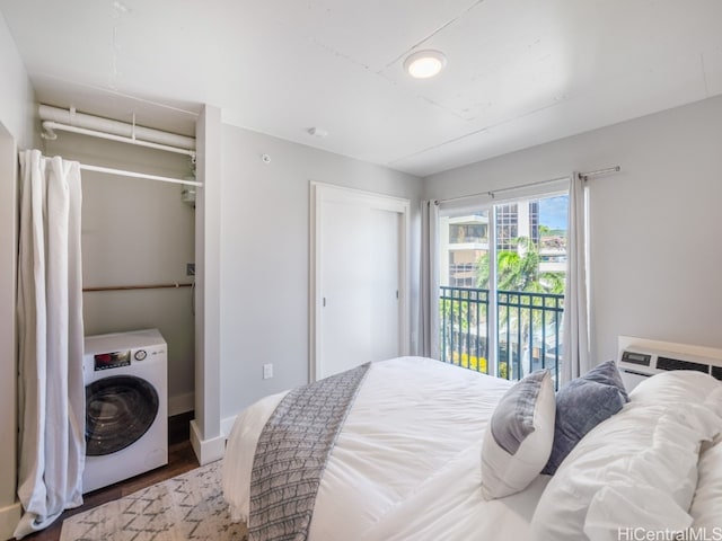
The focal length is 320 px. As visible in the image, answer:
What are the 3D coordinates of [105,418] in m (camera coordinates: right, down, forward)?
(-1.61, 0.93, 2.01)

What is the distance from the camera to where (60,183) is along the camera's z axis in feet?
5.78

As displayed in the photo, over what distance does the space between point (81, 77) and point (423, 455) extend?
9.01ft

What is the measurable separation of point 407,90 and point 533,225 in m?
1.89

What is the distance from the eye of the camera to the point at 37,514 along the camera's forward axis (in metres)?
1.64

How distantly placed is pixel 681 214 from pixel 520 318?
1.57 m

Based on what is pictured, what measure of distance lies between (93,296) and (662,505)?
337 centimetres

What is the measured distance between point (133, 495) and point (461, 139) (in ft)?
11.5

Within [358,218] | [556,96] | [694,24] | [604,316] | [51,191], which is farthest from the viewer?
[358,218]

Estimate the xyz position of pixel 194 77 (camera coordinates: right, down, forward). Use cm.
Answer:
(-100, -116, 191)

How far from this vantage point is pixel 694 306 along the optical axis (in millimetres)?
2131

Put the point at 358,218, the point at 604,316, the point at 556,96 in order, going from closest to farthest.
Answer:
the point at 556,96 < the point at 604,316 < the point at 358,218

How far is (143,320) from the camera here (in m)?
2.76

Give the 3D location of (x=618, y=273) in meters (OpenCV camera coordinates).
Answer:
(1.99, 0.02, 2.47)

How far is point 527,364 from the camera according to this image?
3.39 metres

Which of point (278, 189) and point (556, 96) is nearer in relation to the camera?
point (556, 96)

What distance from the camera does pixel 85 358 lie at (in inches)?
75.1

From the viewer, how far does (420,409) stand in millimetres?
1567

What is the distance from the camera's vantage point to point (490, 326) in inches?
131

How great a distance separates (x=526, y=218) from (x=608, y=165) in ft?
2.59

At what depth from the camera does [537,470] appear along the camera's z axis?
96cm

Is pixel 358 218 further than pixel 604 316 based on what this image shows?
Yes
